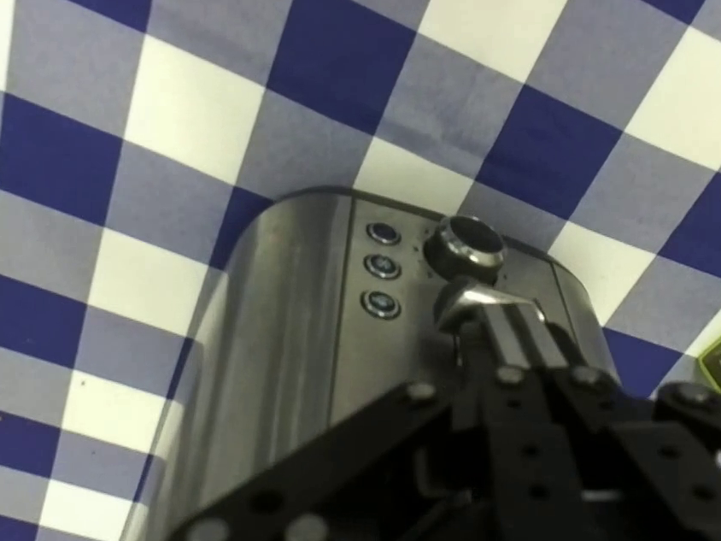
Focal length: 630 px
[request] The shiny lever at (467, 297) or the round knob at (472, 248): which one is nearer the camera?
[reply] It looks like the shiny lever is nearer.
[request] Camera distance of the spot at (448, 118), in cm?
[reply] Close to 23.7 cm.
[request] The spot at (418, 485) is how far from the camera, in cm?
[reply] About 12.1 cm from the camera.
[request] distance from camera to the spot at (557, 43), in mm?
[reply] The camera is 222 mm from the spot at (557, 43).
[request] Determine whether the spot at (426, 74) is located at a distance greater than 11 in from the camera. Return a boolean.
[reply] False
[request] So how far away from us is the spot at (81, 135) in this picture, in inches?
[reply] 9.8 in.
